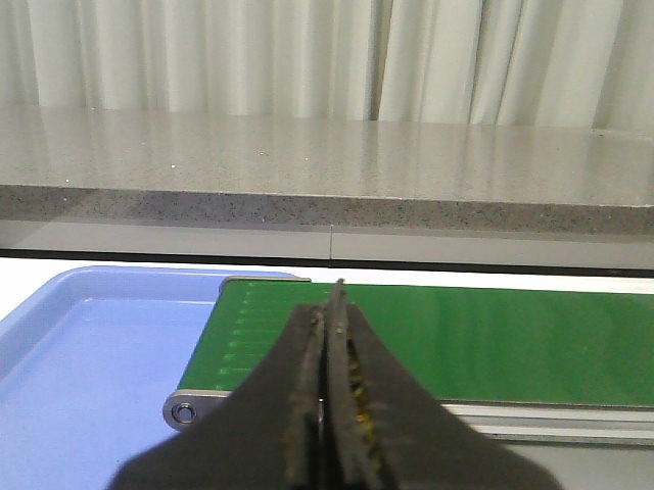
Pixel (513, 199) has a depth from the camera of 60.6 centimetres.
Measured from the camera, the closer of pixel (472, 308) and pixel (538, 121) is pixel (472, 308).
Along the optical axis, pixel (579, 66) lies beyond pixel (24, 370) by 61.2 centimetres.
